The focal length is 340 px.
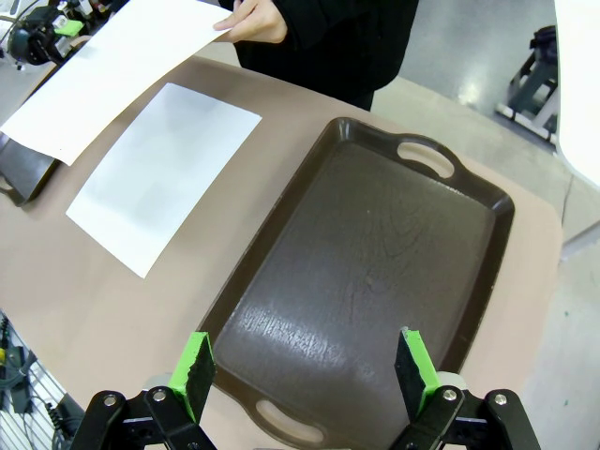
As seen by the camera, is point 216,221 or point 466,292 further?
point 216,221

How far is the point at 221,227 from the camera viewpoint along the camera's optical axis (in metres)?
0.443

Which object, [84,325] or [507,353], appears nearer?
[507,353]

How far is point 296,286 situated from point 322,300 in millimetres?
36

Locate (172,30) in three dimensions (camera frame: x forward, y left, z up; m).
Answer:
(0.339, 0.160, 0.252)

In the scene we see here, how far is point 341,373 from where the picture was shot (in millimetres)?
366

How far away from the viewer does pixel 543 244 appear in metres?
0.411

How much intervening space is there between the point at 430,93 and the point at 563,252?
4.076 ft

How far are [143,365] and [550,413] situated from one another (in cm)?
160.8

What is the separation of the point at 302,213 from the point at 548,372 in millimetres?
1445

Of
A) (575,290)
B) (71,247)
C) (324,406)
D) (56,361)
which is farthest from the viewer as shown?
(575,290)

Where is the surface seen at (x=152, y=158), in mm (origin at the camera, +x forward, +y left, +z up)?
(491, 238, 122)

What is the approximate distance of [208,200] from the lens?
0.458 metres

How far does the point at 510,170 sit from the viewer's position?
150.6 centimetres

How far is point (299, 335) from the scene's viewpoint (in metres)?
0.385

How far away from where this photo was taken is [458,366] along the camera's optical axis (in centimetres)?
33.6

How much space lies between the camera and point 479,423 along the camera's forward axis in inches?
3.21

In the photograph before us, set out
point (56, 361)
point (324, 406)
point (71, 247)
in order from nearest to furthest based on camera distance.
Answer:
point (324, 406)
point (56, 361)
point (71, 247)

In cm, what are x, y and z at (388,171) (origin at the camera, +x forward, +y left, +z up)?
(45.3, -11.9, 9.0)

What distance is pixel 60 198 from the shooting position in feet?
1.579

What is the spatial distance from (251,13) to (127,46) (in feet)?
0.529

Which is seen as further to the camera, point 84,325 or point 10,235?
point 10,235

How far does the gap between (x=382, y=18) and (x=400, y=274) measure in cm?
42.8
